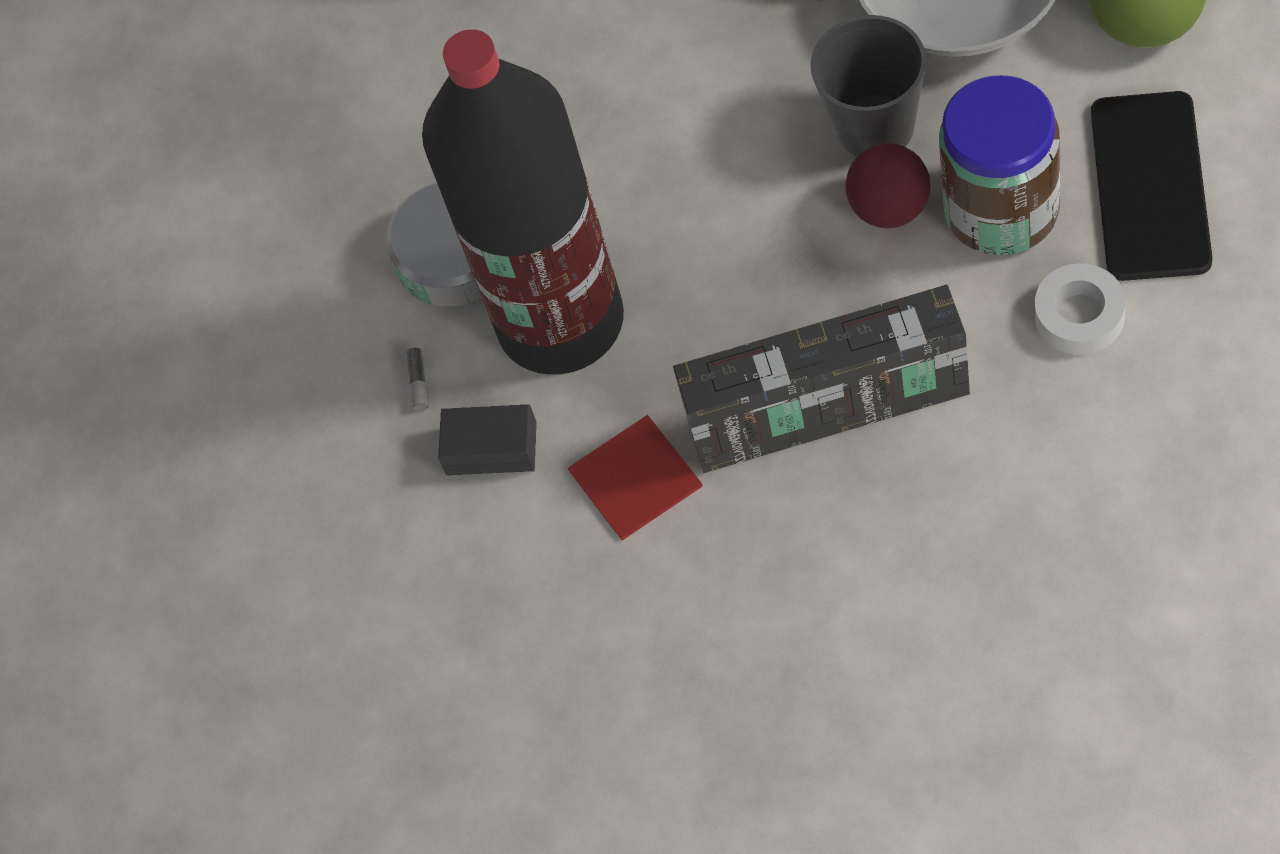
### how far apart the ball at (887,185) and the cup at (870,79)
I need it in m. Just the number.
0.11

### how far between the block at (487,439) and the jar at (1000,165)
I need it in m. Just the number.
0.37

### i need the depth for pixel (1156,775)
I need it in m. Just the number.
1.59

